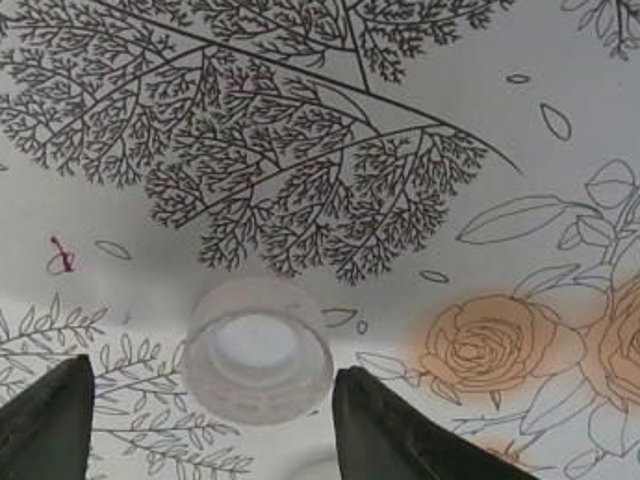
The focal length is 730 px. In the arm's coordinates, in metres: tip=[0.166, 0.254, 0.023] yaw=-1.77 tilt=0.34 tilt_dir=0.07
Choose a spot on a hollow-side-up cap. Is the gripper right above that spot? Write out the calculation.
Hollow-side-up cap: pixel (258, 347)
Where the gripper would land: (215, 358)
Offset right in the image ≈ 0.010 m
Offset up in the image ≈ 0.003 m
Image right, in the arm's axes = (cos(yaw), sin(yaw)) = (cos(-1.77), sin(-1.77)) = (-0.198, -0.980)
Image up, in the arm's axes = (-sin(yaw), cos(yaw)) = (0.980, -0.198)
Move = offset right × image right + offset up × image up = 0.010 × (-0.198, -0.980) + 0.003 × (0.980, -0.198) = (0.001, -0.010) m
Goal = tip + move = (0.166, 0.254) + (0.001, -0.010) = (0.167, 0.244) m
Length of the move = √(0.001² + (-0.010)²) = 0.010 m
Lined up (within 0.02 m)? 0.010 < 0.02, so yes
